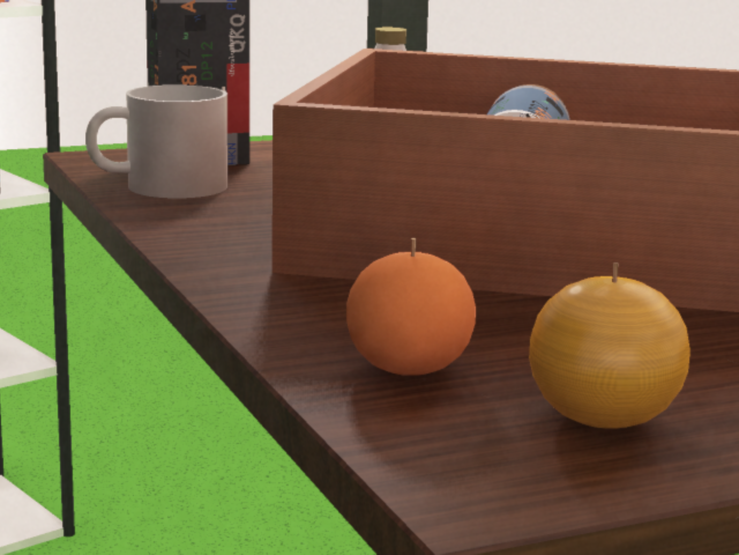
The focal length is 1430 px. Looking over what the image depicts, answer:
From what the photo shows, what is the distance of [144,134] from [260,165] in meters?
0.165

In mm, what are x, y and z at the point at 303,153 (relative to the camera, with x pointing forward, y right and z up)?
(985, -46, 85)

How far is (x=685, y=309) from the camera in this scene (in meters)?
0.957

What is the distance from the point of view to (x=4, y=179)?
2.362 m

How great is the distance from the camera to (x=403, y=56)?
4.079ft

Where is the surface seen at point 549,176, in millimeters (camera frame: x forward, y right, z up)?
(955, 120, 68)

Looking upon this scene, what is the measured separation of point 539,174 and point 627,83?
0.292 metres

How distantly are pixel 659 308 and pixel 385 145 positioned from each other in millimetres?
298

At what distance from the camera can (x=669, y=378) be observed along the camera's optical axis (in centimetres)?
72.5

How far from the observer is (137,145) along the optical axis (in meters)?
1.216

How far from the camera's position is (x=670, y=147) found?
0.933 metres

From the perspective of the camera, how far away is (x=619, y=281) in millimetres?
746

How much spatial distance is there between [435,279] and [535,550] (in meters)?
0.205

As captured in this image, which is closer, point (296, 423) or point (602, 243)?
point (296, 423)

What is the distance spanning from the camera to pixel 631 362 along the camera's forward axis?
0.715m

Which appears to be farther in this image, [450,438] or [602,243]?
[602,243]

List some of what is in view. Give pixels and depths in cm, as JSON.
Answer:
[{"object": "mug", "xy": [170, 140], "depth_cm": 120.3}]
